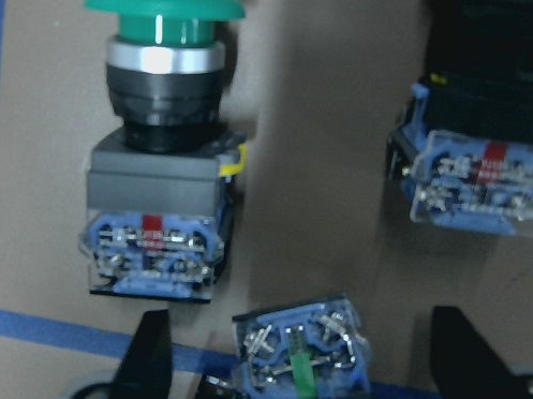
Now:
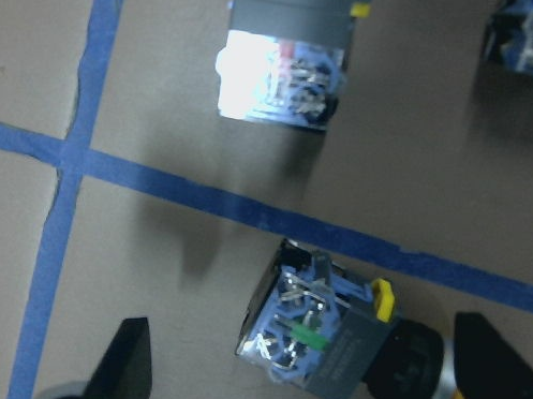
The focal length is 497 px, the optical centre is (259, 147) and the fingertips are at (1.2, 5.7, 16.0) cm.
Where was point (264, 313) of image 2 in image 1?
out of view
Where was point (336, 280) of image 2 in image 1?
out of view
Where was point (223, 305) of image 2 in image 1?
out of view
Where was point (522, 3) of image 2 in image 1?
[415, 134]
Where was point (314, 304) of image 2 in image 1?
out of view
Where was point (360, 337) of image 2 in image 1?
out of view
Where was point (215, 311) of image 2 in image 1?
out of view
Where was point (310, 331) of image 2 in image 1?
out of view
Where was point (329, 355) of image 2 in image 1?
out of view
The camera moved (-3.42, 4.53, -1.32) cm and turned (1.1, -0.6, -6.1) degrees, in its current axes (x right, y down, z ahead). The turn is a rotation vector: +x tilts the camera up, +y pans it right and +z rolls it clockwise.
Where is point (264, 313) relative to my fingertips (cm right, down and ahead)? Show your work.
In image 1: out of view, so can't triangulate
Depth ≈ 15.4 cm
Right of the camera = (x - centre x) · depth / focal length = (264 - 259) · 15.4 / 497 = 0.2 cm
Down from the camera = (y - centre y) · depth / focal length = (313 - 147) · 15.4 / 497 = 5.1 cm
From the fingertips = (right, down, depth) - fingertips = (0.2, 5.1, 15.4) - (1.2, 5.7, 16.0) = (-1.0, -0.6, -0.6) cm
Is that point where the fingertips would close? yes
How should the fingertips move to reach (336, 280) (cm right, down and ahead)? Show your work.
In image 1: out of view, so can't triangulate
Depth ≈ 16.1 cm
Right of the camera = (x - centre x) · depth / focal length = (336 - 259) · 16.1 / 497 = 2.5 cm
Down from the camera = (y - centre y) · depth / focal length = (280 - 147) · 16.1 / 497 = 4.3 cm
From the fingertips = (right, down, depth) - fingertips = (2.5, 4.3, 16.1) - (1.2, 5.7, 16.0) = (1.3, -1.4, 0.1) cm
Is that point where the fingertips would close? maybe
